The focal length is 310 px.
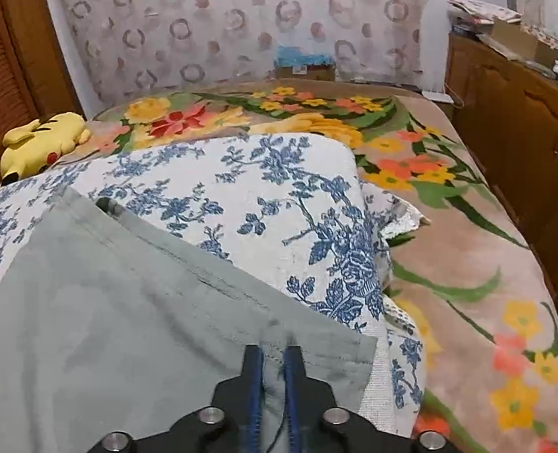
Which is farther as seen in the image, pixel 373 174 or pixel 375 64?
pixel 375 64

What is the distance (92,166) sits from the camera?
0.967 ft

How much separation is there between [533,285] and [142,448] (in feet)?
2.038

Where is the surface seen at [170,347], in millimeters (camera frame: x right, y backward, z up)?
(-49, -129, -53)

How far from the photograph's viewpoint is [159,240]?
0.185m

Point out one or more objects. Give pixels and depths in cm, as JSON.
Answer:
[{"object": "blue-flowered white cover", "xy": [285, 195], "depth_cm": 21.7}, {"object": "grey pants", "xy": [113, 316], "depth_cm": 14.2}, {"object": "yellow plush toy", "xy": [42, 140], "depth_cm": 81.1}, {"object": "flowered blanket", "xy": [477, 256], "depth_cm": 48.4}]

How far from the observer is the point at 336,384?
11.7 cm

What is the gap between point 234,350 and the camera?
125 millimetres

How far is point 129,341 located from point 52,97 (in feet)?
7.348

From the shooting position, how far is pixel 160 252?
0.173 meters

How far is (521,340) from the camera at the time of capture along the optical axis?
357 millimetres

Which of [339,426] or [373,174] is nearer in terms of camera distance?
[339,426]

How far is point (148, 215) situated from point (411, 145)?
741mm

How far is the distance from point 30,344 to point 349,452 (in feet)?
0.570

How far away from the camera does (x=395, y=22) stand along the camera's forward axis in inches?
55.82

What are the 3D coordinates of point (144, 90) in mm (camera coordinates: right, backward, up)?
(-850, -1793, 912)

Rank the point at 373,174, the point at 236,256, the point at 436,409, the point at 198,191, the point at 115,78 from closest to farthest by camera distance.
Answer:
the point at 236,256 < the point at 198,191 < the point at 436,409 < the point at 373,174 < the point at 115,78

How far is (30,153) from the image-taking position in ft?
2.494
